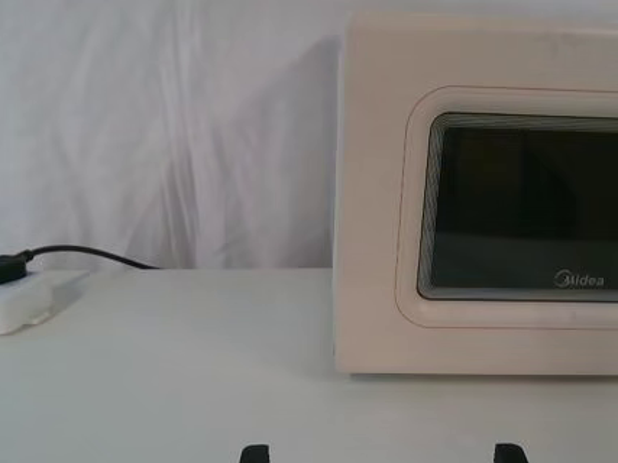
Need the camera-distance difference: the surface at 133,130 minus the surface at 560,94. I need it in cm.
30.4
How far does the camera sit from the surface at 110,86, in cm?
62.8
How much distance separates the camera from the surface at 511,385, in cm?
40.8
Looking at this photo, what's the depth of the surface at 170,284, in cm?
59.3
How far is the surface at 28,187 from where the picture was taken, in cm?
65.8
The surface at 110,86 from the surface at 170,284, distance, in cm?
22.0
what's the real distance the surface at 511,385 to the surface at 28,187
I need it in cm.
54.6
